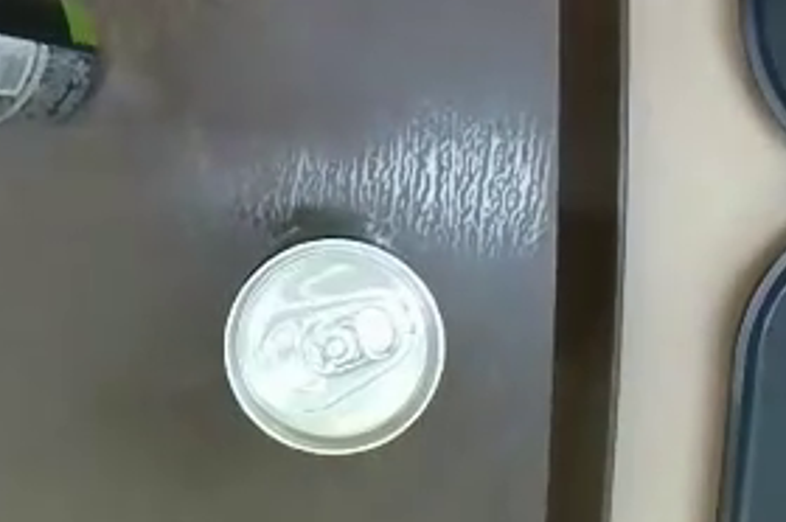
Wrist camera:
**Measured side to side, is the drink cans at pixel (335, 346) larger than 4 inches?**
no

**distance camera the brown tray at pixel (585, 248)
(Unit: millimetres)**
approximately 346 millimetres

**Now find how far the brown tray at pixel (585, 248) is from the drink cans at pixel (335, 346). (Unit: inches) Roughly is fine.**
approximately 6 inches

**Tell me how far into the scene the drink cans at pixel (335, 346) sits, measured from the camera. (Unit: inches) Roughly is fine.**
approximately 9 inches

